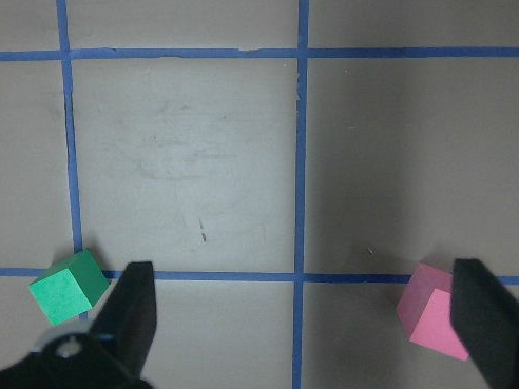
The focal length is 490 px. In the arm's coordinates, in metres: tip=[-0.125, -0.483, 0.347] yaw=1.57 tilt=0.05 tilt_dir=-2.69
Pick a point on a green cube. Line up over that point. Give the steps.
Green cube: at (72, 286)
Spot straight below the gripper: (293, 133)
Gap right in the image: about -0.223 m
Gap up in the image: about -0.146 m
Image right, in the arm's axes = (cos(yaw), sin(yaw)) = (cos(1.57), sin(1.57)) = (0.001, 1.000)
Image up, in the arm's axes = (-sin(yaw), cos(yaw)) = (-1.000, 0.001)
Move = gap right * image right + gap up * image up = -0.223 * (0.001, 1.000) + (-0.146) * (-1.000, 0.001) = (0.146, -0.223) m
Target = tip + move = (-0.125, -0.483) + (0.146, -0.223) = (0.021, -0.706) m
Distance to move = sqrt(0.146^2 + (-0.223)^2) = 0.267 m
Lined up already (within 0.02 m)? 0.267 >= 0.02, so no
